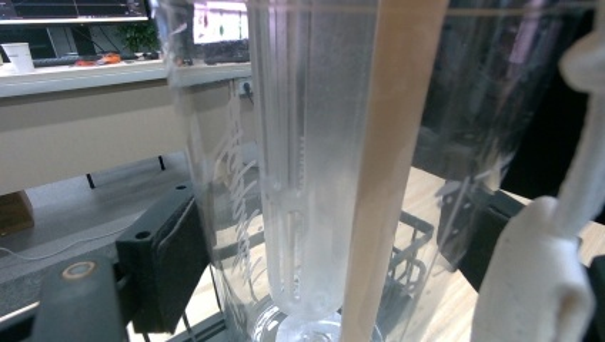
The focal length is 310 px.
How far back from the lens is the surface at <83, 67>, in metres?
It's 1.256 metres away.
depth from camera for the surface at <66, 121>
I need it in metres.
I'd say 1.253 metres.
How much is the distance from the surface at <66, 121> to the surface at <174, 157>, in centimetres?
approx 104.3 centimetres
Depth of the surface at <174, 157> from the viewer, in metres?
Around 2.291 metres.
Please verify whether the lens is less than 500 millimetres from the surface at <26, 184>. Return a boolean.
False
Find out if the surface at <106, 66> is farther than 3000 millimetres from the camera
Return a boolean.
False
